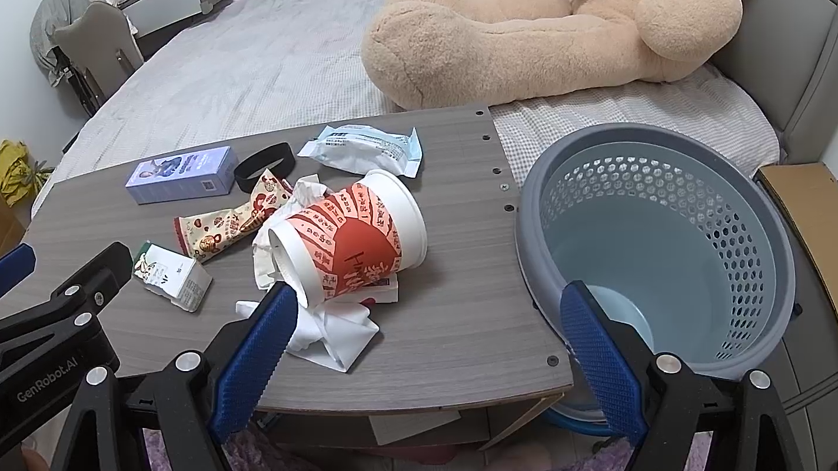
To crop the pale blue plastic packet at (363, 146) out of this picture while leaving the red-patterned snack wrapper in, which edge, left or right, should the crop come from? right
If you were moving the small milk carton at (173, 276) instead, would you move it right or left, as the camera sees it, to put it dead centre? right
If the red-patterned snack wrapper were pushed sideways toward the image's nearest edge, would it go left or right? left
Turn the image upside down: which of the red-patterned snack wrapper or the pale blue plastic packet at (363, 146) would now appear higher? the red-patterned snack wrapper
